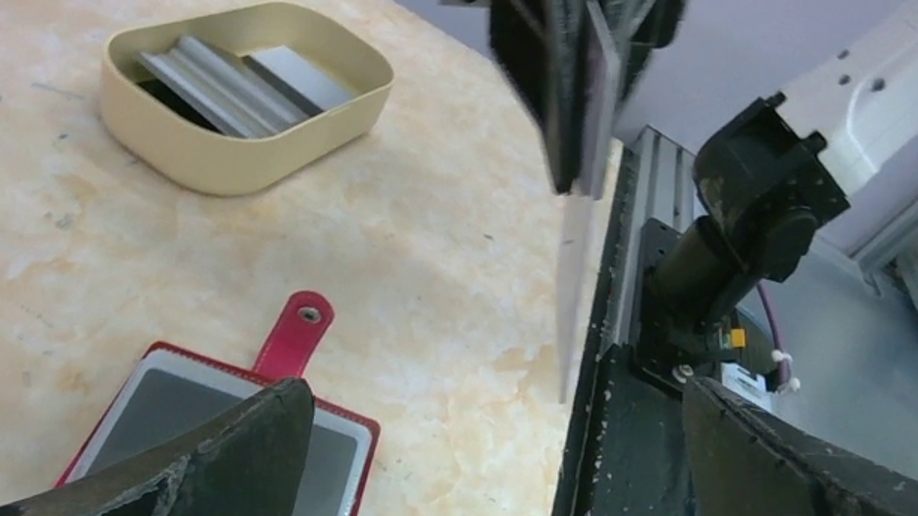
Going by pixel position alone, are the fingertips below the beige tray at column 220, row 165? yes
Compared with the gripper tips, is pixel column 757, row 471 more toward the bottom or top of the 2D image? bottom
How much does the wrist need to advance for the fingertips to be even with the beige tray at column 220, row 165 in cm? 19
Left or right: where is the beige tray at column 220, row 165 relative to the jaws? left
